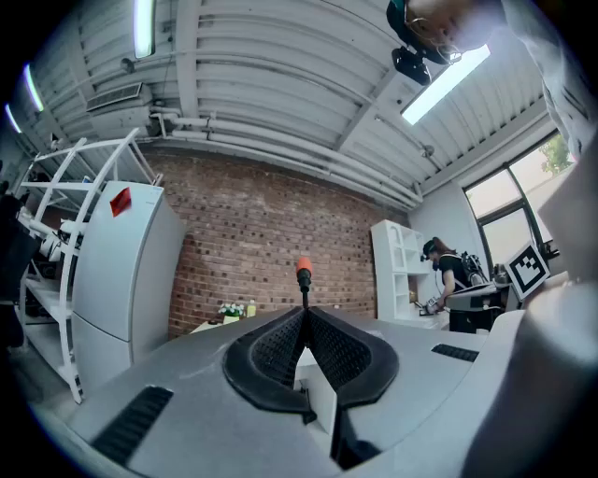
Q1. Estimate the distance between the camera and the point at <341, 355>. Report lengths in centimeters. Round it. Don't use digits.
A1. Seven centimetres

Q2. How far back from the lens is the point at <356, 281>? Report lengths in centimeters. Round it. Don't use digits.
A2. One hundred fifty-seven centimetres

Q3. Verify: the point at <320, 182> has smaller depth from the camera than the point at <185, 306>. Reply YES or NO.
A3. NO

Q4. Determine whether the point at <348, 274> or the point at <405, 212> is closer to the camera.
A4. The point at <348, 274>

